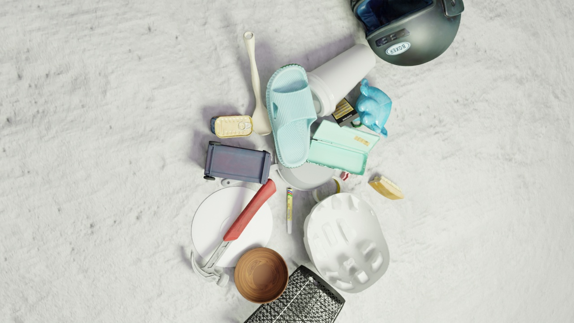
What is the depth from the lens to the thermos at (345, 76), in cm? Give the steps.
Edge pixels: (312, 96), (376, 58)
Physical size across the view ≈ 20.0 cm
Size in the image = √((376 − 312)² + (96 − 58)²) = 74 px
Focal length ≈ 410 px
Depth = focal length × physical size ÷ size in the image = 410 × 20.0 ÷ 74 = 110.8 cm
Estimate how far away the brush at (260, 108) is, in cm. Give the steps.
Edge pixels: (244, 33), (263, 136)
Physical size across the view ≈ 26.2 cm
Size in the image = √((263 − 244)² + (136 − 33)²) = 105 px
Depth = focal length × physical size ÷ size in the image = 410 × 26.2 ÷ 105 = 102.3 cm
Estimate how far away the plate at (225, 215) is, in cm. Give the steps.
Edge pixels: (191, 226), (273, 226)
Physical size across the view ≈ 22.2 cm
Size in the image = 273 − 191 = 82 px
Depth = focal length × physical size ÷ size in the image = 410 × 22.2 ÷ 82 = 111.0 cm
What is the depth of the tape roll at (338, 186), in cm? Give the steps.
Edge pixels: (314, 200), (342, 180)
Physical size across the view ≈ 10.1 cm
Size in the image = √((342 − 314)² + (200 − 180)²) = 34 px
Depth = focal length × physical size ÷ size in the image = 410 × 10.1 ÷ 34 = 121.8 cm
